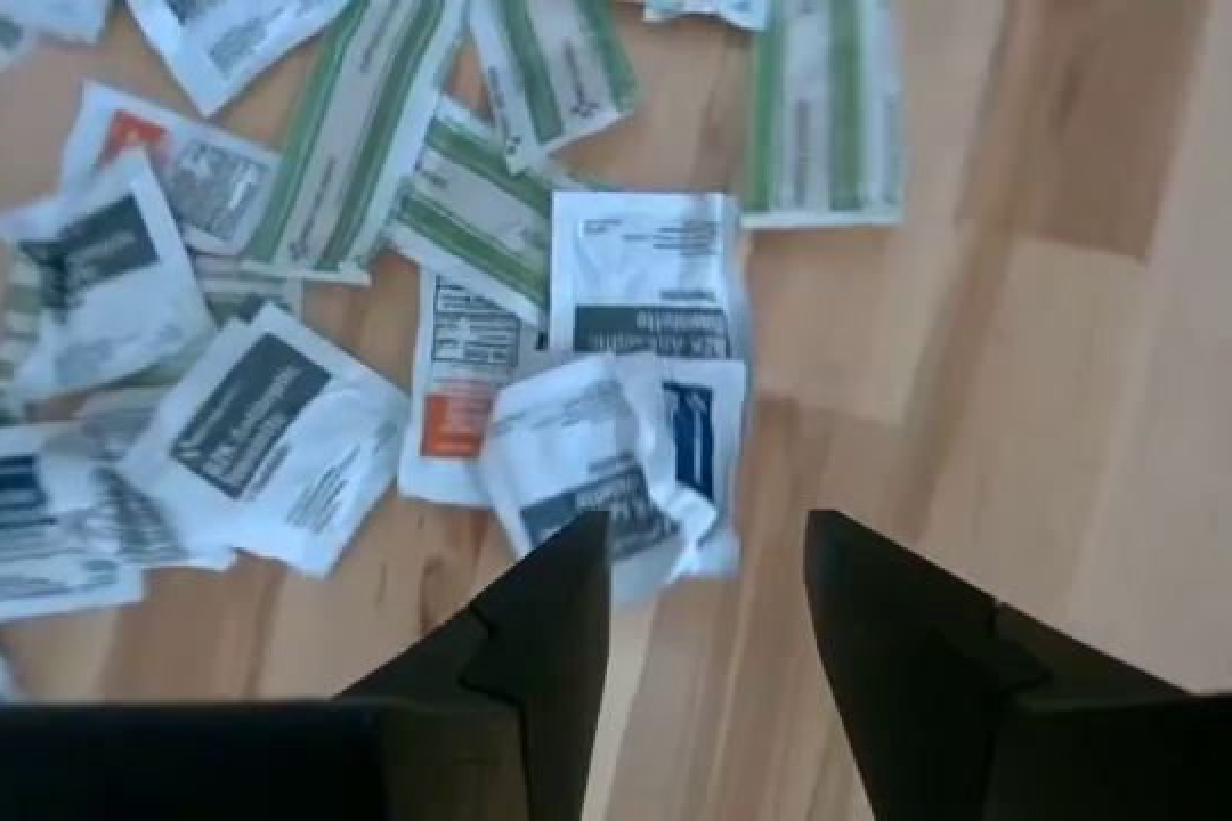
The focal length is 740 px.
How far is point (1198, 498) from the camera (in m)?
0.162
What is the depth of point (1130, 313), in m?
0.166
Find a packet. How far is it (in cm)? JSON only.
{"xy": [550, 49], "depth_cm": 18.3}
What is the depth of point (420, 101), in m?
0.185
